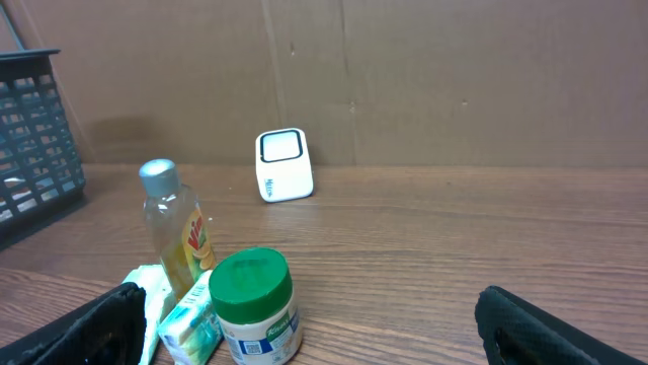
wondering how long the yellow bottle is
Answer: Approximately 12.4 cm
